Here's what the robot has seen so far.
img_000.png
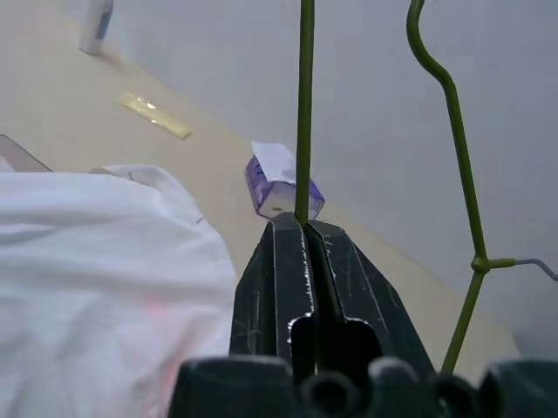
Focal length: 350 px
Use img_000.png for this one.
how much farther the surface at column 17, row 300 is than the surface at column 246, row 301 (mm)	146
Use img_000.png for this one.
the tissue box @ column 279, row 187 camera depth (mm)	463
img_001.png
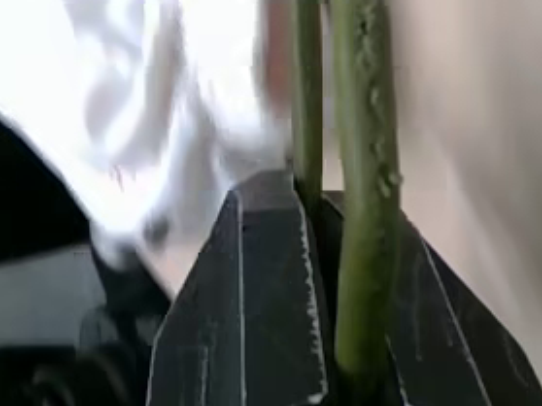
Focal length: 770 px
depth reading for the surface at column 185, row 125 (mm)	160
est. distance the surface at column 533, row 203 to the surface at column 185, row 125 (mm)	71
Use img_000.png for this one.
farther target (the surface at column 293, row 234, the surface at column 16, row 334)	surface at column 16, row 334
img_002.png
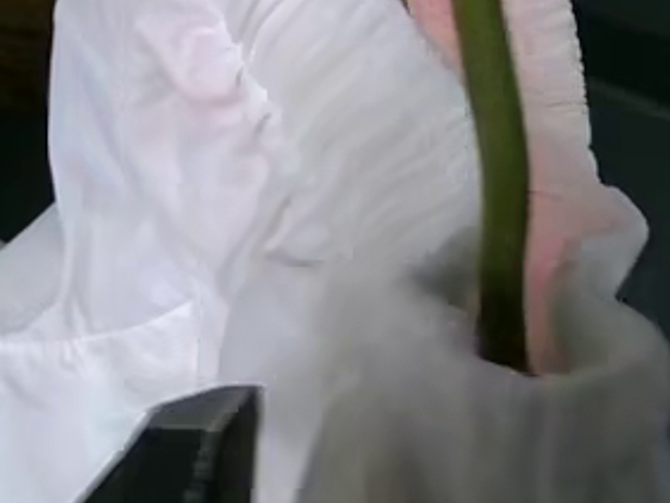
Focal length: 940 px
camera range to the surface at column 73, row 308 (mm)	241
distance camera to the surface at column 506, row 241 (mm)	83
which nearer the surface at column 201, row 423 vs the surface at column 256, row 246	surface at column 201, row 423
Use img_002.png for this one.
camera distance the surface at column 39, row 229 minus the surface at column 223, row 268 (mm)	145
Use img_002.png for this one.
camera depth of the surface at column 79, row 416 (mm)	240
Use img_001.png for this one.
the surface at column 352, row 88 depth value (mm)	60
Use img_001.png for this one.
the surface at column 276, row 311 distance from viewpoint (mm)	65
